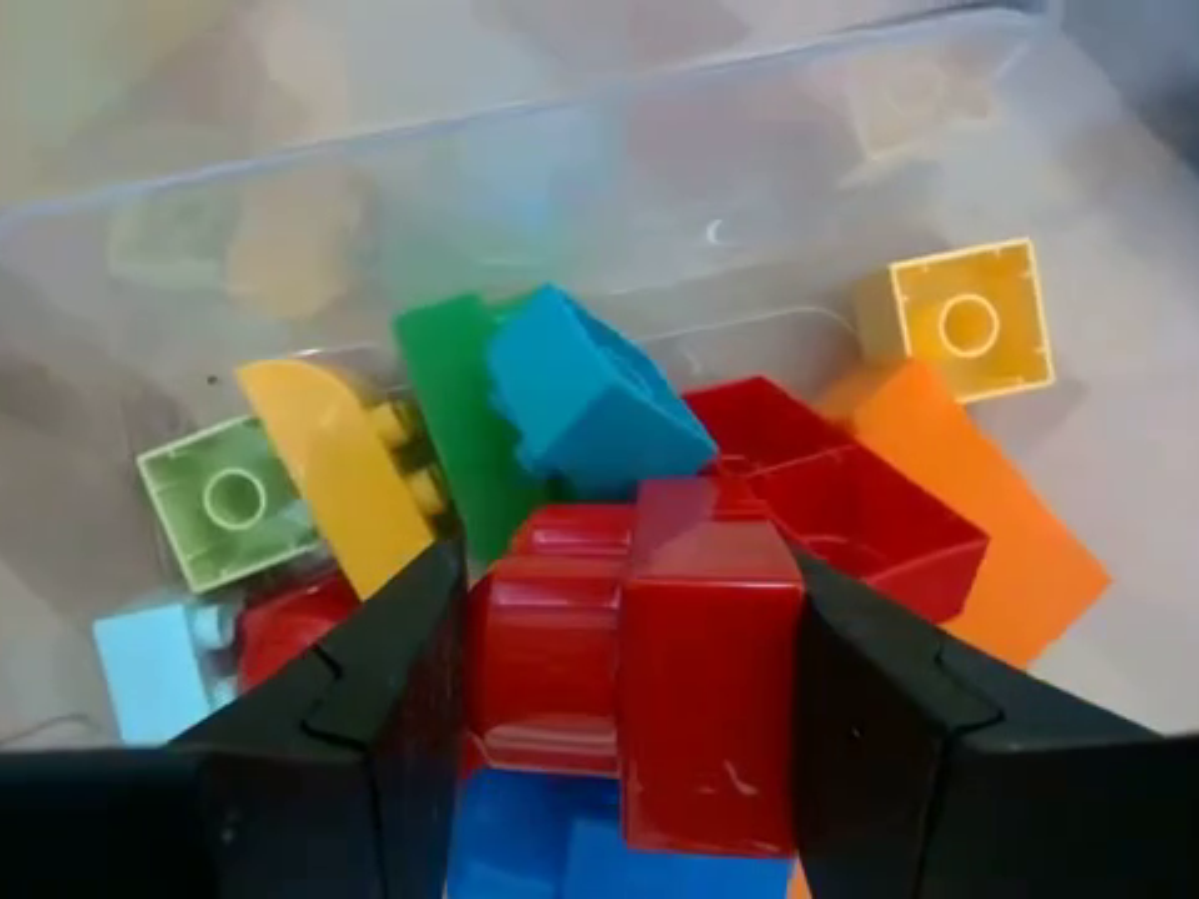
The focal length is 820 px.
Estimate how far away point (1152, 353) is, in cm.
19.4
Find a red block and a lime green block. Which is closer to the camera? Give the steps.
Red block: at (855, 513), depth ~ 14.3 cm
Lime green block: at (233, 513), depth ~ 17.4 cm
Comparison: 14.3 < 17.4
Closer: red block
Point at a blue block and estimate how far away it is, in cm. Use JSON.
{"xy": [610, 433], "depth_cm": 12.3}
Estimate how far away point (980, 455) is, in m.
0.163
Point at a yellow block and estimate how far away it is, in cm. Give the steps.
Position in the image: (338, 435)
Edges: (298, 486), (411, 422)
Apparent size = sqrt((411 - 298)**2 + (486 - 422)**2) = 130 px
True size ~ 2.5 cm
Distance = focal length * true size / apparent size = 820 * 2.5 / 130 = 15.8 cm
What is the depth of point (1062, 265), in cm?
19.2
